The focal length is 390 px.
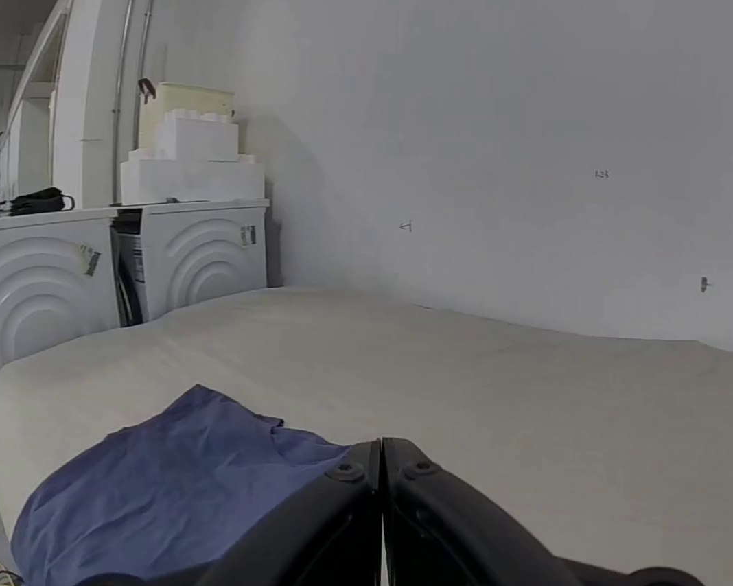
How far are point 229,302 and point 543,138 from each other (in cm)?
111.3

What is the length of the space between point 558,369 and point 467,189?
66.4 cm

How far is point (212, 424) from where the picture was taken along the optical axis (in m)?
0.541

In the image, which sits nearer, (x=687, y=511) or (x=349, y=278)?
(x=687, y=511)

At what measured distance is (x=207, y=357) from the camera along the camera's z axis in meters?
0.815

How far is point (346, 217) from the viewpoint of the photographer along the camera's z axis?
1484 millimetres

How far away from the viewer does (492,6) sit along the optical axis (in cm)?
99.8

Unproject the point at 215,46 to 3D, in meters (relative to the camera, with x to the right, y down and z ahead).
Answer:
(-0.872, -1.366, 1.800)

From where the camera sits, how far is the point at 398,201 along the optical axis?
1342 millimetres

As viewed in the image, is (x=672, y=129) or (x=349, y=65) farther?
(x=349, y=65)

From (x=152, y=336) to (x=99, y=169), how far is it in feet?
4.294

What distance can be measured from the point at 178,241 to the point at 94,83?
1.204 metres

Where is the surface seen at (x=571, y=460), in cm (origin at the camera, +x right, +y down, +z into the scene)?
(28.3, 23.9, 46.6)

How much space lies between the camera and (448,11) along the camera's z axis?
1083 mm

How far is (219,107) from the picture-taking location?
1491mm

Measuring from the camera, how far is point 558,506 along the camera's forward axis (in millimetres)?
387

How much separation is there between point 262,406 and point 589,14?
4.393 feet

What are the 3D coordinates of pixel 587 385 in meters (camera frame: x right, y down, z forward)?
(0.435, 0.188, 0.678)

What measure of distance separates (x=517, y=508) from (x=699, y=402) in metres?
0.484

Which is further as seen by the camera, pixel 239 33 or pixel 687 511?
pixel 239 33

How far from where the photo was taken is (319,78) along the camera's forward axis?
143.7 cm

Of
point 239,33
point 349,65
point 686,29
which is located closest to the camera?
point 686,29

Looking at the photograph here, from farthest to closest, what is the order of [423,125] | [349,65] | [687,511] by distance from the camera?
[349,65] > [423,125] > [687,511]
